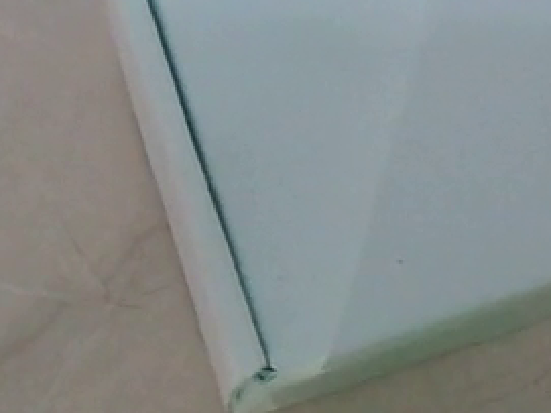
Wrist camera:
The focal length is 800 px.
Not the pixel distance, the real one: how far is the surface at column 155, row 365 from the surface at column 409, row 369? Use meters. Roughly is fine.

It comes to 0.06 meters.

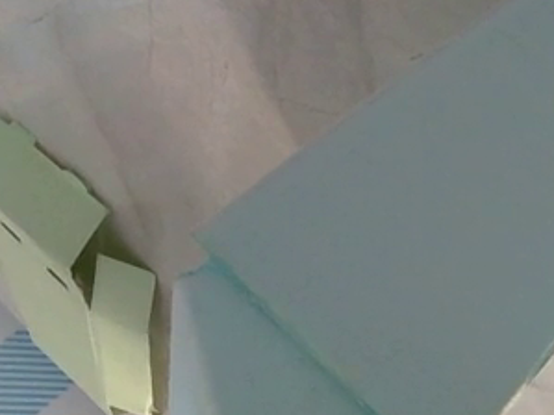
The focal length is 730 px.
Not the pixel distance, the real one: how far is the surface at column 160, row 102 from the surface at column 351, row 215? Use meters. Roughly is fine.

It comes to 0.21 meters.

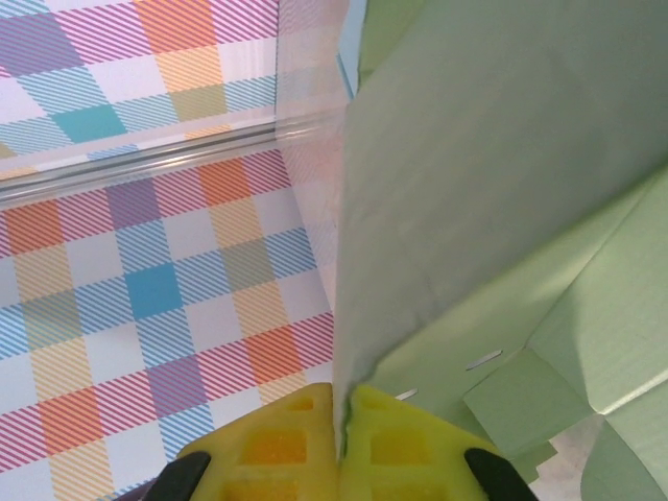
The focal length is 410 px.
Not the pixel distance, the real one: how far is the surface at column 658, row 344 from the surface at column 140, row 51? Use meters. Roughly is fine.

It comes to 0.63 meters.

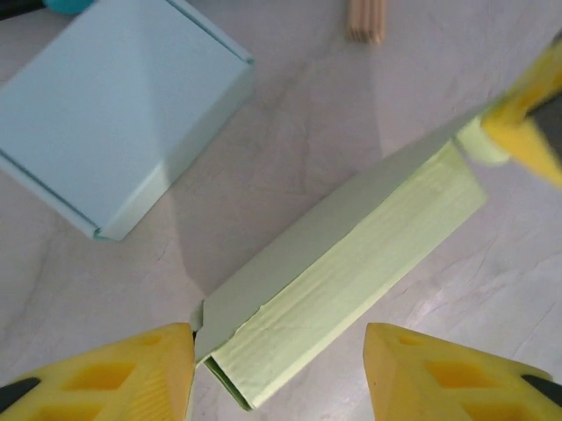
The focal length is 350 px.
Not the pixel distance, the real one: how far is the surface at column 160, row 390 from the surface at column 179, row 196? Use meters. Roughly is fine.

It comes to 0.19 meters.

